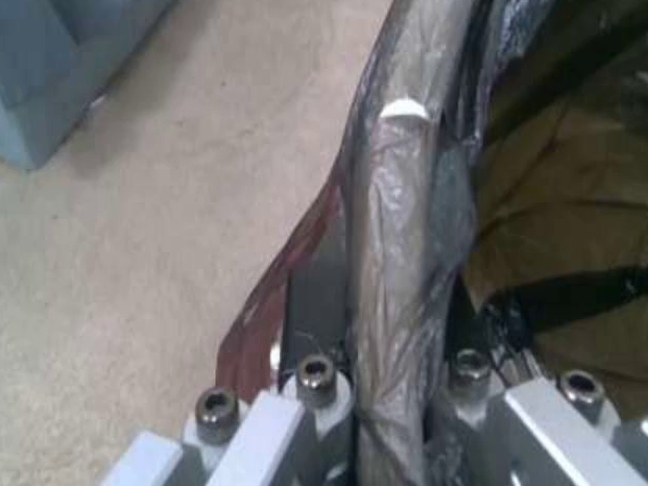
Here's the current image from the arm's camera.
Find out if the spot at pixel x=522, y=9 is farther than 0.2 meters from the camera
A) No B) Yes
A
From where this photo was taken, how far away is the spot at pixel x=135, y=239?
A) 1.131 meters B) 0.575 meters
B
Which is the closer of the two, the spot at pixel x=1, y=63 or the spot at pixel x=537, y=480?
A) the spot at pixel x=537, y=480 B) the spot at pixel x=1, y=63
A
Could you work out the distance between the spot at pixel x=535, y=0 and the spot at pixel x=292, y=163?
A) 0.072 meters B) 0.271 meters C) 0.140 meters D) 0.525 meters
D
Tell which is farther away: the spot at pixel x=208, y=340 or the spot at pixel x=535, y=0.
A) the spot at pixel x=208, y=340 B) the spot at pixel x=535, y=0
A
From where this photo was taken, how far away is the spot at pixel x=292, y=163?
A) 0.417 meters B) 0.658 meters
B
